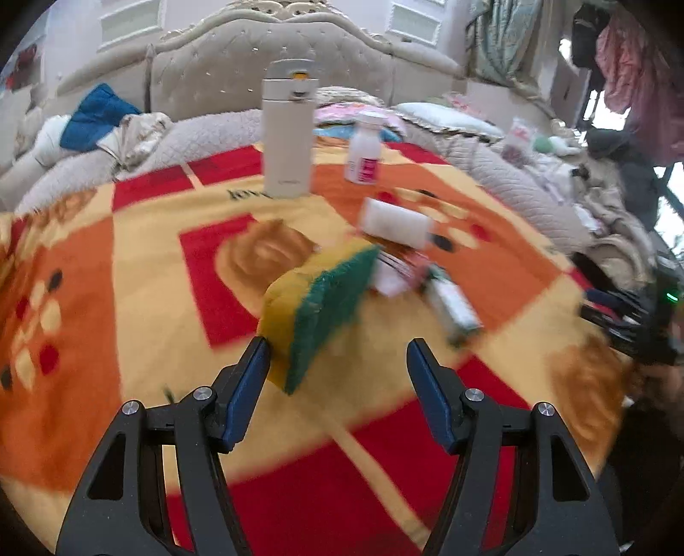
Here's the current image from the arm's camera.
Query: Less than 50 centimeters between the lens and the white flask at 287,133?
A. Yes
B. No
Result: A
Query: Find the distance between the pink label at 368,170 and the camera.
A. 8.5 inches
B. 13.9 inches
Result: B
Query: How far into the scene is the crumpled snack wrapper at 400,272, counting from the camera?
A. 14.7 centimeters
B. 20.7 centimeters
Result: B
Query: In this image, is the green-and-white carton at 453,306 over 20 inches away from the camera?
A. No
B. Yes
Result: A
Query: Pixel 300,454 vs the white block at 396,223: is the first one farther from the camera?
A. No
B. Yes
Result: A
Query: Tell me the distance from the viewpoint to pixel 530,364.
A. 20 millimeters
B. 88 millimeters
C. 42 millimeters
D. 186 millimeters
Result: D
